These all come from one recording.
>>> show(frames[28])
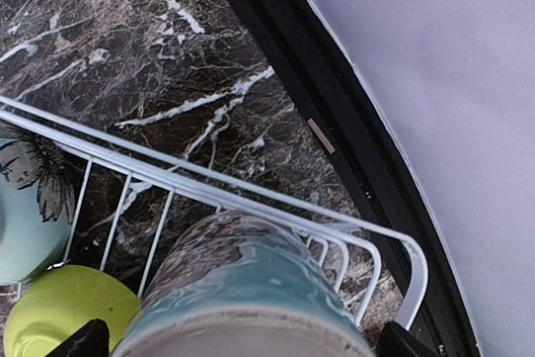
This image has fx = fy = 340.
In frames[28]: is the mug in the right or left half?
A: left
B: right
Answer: A
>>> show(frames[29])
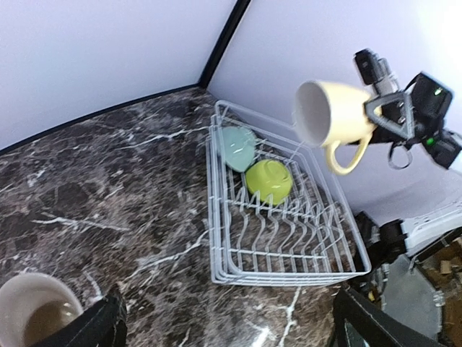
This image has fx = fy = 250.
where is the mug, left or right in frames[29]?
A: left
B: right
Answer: B
